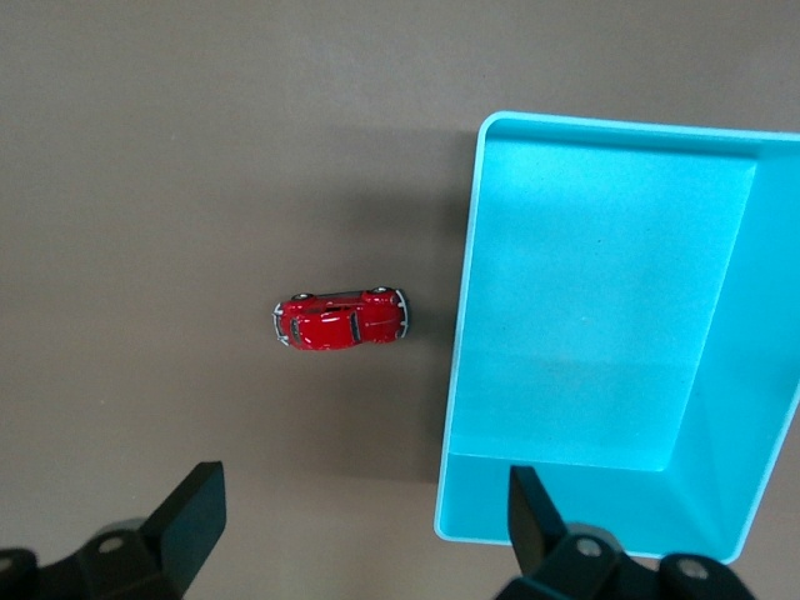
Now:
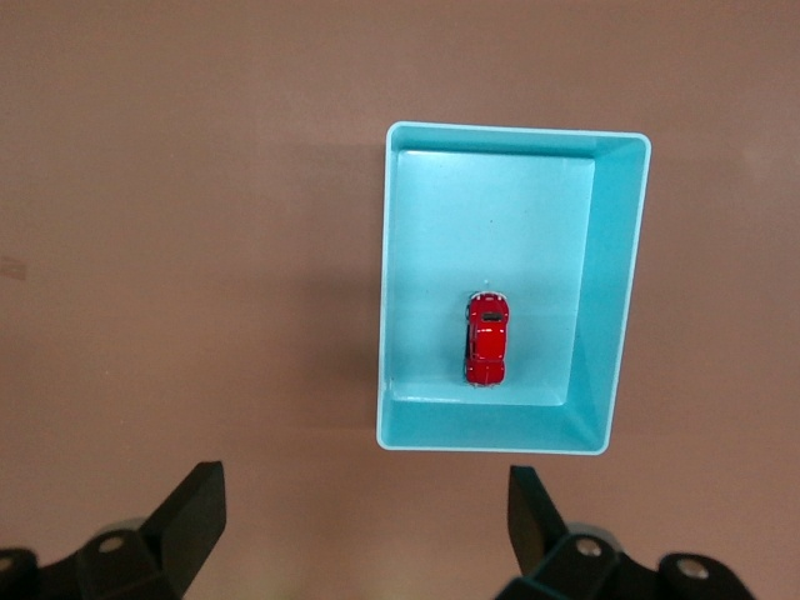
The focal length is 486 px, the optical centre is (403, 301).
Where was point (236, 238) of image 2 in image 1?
[257, 249]
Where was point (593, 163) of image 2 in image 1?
[754, 166]
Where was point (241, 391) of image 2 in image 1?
[263, 434]
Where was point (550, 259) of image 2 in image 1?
[674, 293]
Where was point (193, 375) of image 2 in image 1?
[203, 413]
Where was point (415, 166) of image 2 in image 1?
[503, 163]
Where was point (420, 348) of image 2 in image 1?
[489, 395]
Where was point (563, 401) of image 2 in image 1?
[663, 467]
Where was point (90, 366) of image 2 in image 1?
[80, 396]
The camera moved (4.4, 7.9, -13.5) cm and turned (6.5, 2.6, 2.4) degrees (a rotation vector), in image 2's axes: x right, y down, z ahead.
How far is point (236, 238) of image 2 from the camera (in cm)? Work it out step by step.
Same point in image 1: (257, 249)
Lens distortion: small
With the camera's turn undone = (257, 249) rotated by (-6.5, -2.6, -2.4) degrees = (232, 311)
Parallax in y = 311 - 238 = 73 px
Pixels from centre = 311 - 301 = 10 px
Depth = (focal length * move down - pixels from centre * move ahead) / parallax = (486 * 7.9 - 10 * (-13.5)) / 73 = (3839.4 - (-135)) / 73 = 3974.4 / 73 = 54.4 cm
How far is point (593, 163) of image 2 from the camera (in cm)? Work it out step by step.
Same point in image 1: (754, 166)
Lens distortion: small
With the camera's turn undone = (754, 166) rotated by (-6.5, -2.6, -2.4) degrees = (709, 214)
Parallax in x = 709 - 593 = 116 px
Pixels from centre = 709 - 403 = 306 px
Depth = (focal length * move right - pixels from centre * move ahead) / parallax = (486 * 4.4 - 306 * (-13.5)) / 116 = (2138.4 - (-4131)) / 116 = 6269.4 / 116 = 54.0 cm
